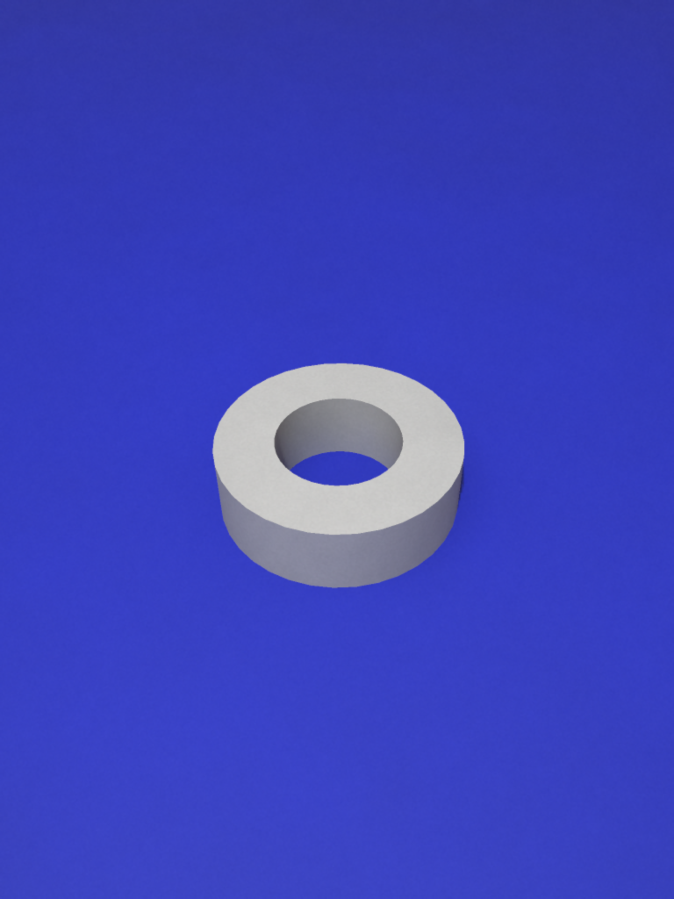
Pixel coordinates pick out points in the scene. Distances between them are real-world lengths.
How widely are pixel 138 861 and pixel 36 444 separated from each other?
123 millimetres

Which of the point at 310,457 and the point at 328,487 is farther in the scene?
the point at 310,457

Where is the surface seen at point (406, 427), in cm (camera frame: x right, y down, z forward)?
(1.8, -0.6, 21.0)

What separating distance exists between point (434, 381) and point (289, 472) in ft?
0.242

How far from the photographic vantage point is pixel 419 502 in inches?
7.50

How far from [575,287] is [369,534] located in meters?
0.150

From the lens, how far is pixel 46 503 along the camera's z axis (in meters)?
0.218

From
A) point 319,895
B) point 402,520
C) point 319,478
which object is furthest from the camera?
point 319,478

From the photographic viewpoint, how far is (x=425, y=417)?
0.696 ft

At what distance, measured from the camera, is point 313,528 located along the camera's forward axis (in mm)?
185

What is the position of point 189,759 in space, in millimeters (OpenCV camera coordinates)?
(-30, 62, 166)

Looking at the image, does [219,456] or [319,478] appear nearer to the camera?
[219,456]

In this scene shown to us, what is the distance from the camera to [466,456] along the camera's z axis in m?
0.229

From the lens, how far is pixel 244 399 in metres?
0.218

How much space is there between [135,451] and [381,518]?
81mm

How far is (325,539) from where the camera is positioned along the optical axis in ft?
0.608

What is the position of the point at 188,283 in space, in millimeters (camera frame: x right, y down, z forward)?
(-53, -59, 295)

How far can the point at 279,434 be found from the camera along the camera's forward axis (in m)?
0.212

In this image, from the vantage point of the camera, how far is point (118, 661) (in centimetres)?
18.3

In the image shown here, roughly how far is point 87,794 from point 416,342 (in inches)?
6.48

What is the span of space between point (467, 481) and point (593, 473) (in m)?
0.034

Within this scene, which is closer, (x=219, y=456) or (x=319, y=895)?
(x=319, y=895)

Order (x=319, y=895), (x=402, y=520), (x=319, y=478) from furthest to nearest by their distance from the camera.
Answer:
(x=319, y=478), (x=402, y=520), (x=319, y=895)
